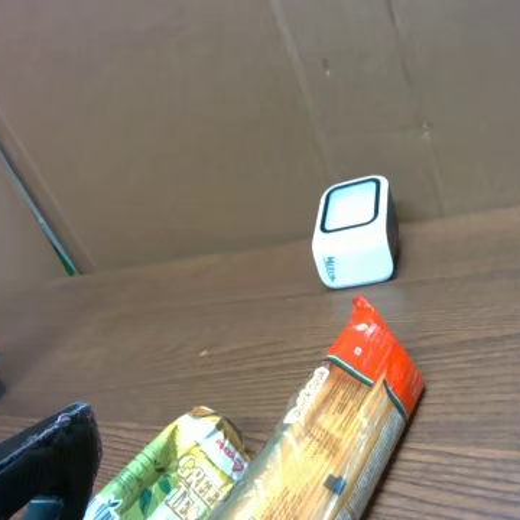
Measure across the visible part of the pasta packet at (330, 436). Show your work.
Physical span ~ 7.0 cm
Edge pixels: (289, 409), (381, 470)
Apparent span = sqrt((381 - 289)**2 + (470 - 409)**2) = 110 px
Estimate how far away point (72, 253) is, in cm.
103.5
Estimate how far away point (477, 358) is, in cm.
37.2
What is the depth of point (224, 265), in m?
0.76
